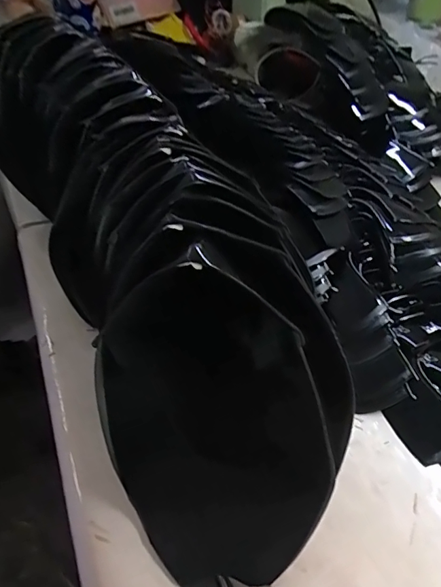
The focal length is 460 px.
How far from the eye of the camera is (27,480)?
3.368 ft

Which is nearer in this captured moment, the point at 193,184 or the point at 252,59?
the point at 193,184

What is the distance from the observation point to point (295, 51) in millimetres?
791

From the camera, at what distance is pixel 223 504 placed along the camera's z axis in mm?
292

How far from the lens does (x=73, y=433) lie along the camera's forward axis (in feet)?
1.533

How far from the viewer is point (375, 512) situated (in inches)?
12.06

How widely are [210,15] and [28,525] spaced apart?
3.439 ft

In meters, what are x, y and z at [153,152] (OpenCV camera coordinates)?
(-0.049, -0.108, 0.402)

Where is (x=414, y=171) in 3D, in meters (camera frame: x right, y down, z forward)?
(0.250, -0.153, 0.586)

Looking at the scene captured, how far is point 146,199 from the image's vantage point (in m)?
0.366

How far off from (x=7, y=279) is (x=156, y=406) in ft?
3.162

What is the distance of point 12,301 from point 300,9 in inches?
34.29

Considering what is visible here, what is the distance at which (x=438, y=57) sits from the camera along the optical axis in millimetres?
820

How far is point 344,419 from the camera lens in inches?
11.24

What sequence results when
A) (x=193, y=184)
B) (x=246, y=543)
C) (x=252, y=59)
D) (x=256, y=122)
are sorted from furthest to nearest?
(x=252, y=59)
(x=256, y=122)
(x=193, y=184)
(x=246, y=543)

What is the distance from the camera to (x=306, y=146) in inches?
21.61

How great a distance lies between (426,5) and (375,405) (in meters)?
0.891

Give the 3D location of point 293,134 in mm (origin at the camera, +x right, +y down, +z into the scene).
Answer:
(87, -176, 552)

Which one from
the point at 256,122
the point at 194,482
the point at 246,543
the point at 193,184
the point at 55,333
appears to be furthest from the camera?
the point at 256,122

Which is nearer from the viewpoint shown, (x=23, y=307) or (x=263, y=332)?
(x=263, y=332)

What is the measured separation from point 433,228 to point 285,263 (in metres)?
0.248

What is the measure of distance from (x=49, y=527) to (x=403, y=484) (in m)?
0.919

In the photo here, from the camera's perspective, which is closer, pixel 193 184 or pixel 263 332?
pixel 263 332
